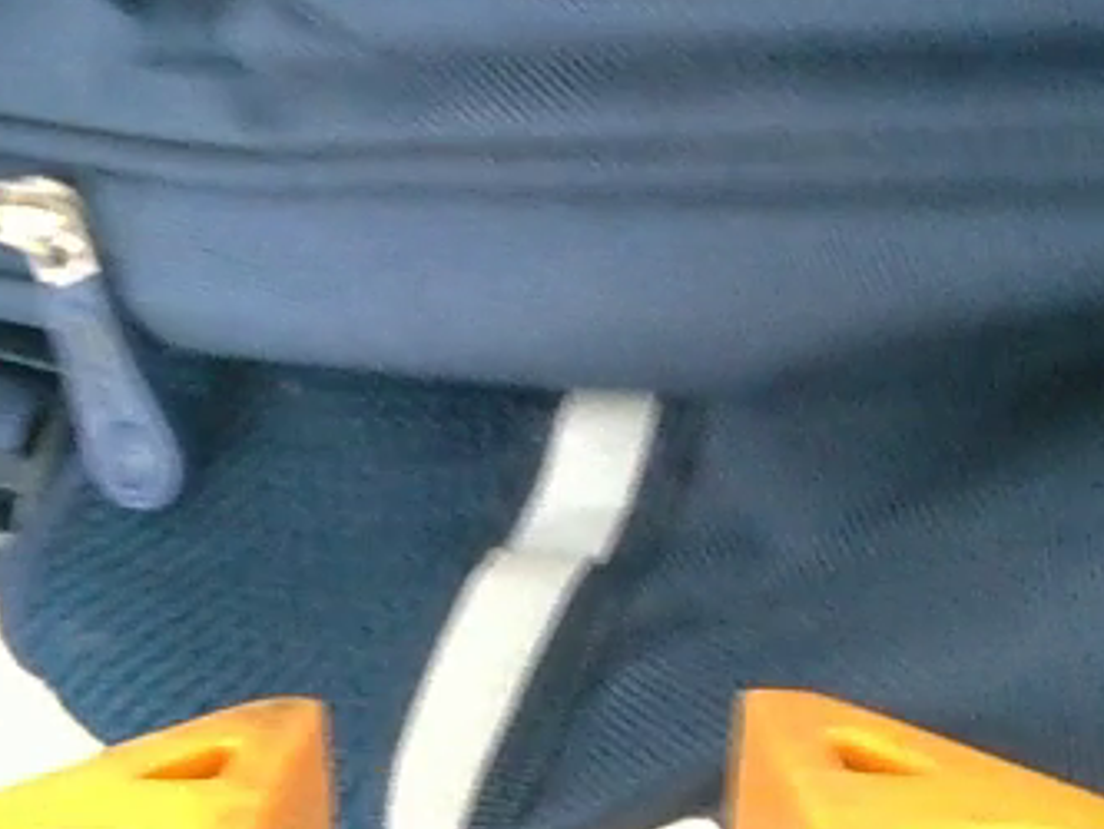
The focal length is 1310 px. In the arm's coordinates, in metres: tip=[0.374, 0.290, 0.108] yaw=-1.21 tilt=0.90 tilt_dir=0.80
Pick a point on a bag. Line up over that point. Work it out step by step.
Bag: pixel (571, 598)
Going straight down, the gripper lands at: (738, 746)
Error right in the picture ≈ -0.016 m
Error up in the picture ≈ 0.015 m
Picture right, in the arm's axes = (cos(yaw), sin(yaw)) = (cos(-1.21), sin(-1.21)) = (0.353, -0.936)
Picture up, in the arm's axes = (-sin(yaw), cos(yaw)) = (0.936, 0.353)
Move = error right × picture right + error up × picture up = -0.016 × (0.353, -0.936) + 0.015 × (0.936, 0.353) = (0.008, 0.020) m
Target = tip + move = (0.374, 0.290) + (0.008, 0.020) = (0.382, 0.310) m
Distance to move = √(0.008² + 0.020²) = 0.022 m
Lined up before moving (within 0.02 m)? 0.022 ≥ 0.02, so no
